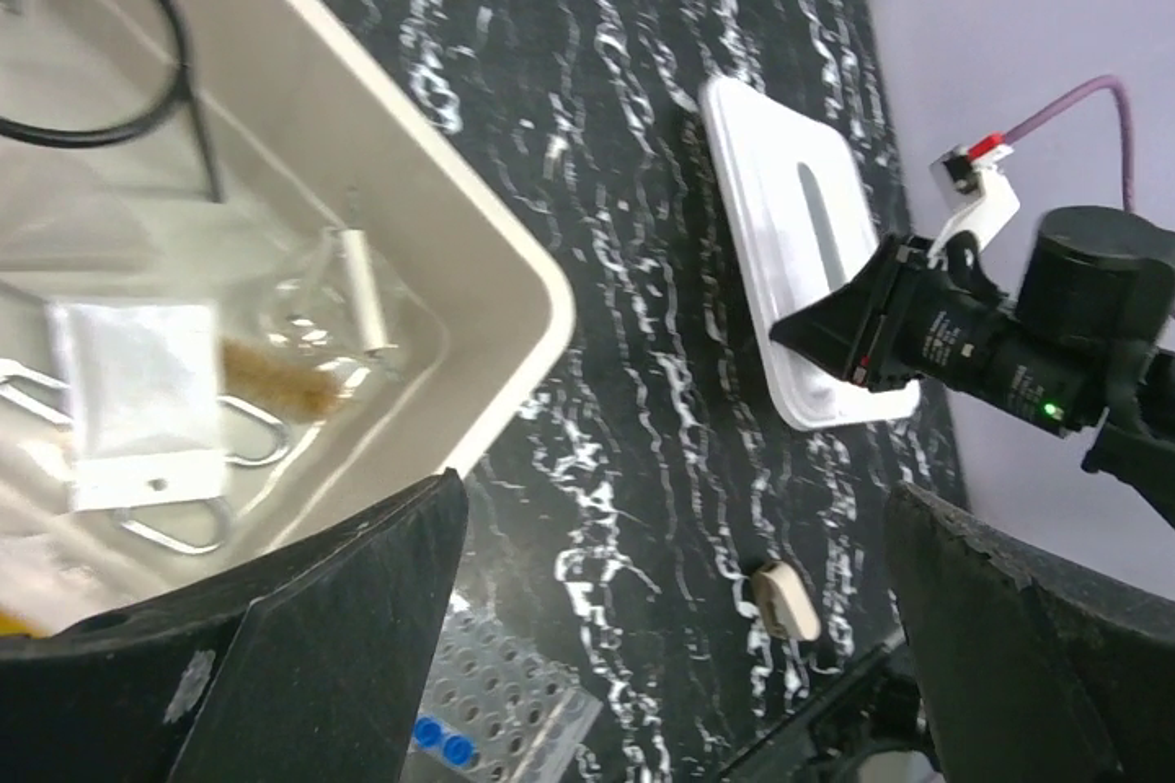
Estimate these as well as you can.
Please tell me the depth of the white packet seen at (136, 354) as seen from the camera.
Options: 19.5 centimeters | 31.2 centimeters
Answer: 31.2 centimeters
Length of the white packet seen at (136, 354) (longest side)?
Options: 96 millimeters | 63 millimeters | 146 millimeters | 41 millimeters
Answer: 96 millimeters
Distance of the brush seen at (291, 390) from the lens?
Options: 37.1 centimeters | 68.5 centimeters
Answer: 37.1 centimeters
